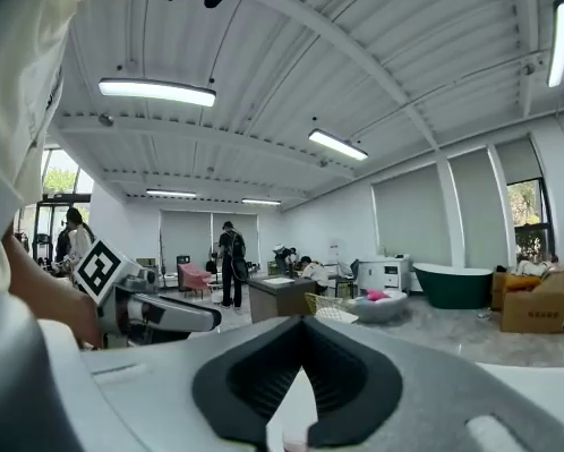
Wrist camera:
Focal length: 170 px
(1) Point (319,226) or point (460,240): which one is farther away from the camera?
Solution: point (319,226)
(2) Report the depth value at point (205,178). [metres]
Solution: ~3.90 m
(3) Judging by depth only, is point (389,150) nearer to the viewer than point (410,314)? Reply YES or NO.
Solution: NO
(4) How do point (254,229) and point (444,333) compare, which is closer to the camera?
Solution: point (444,333)
